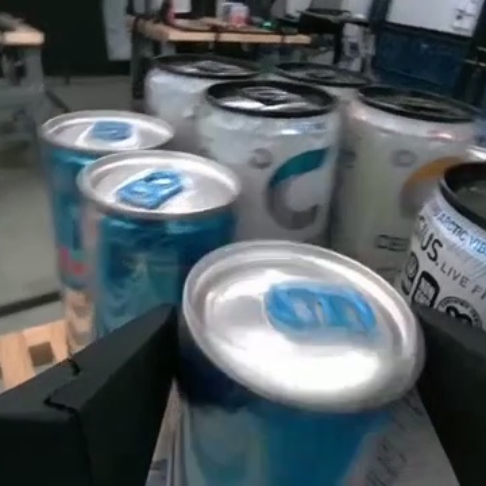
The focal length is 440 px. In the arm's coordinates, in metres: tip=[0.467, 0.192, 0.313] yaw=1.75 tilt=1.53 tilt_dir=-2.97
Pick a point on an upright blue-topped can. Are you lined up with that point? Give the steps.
Upright blue-topped can: pixel (297, 354)
Spot straight below the gripper: (291, 323)
Error right in the picture ≈ -0.002 m
Error up in the picture ≈ -0.021 m
Picture right, in the arm's axes = (cos(yaw), sin(yaw)) = (cos(1.75), sin(1.75)) = (-0.178, 0.984)
Picture up, in the arm's axes = (-sin(yaw), cos(yaw)) = (-0.984, -0.178)
Move = error right × picture right + error up × picture up = -0.002 × (-0.178, 0.984) + (-0.021) × (-0.984, -0.178) = (0.021, 0.002) m
New position = tip + move = (0.467, 0.192) + (0.021, 0.002) = (0.488, 0.194) m
Distance to move = √(0.021² + 0.002²) = 0.021 m
Lined up (within 0.02 m)? 0.021 ≥ 0.02, so no
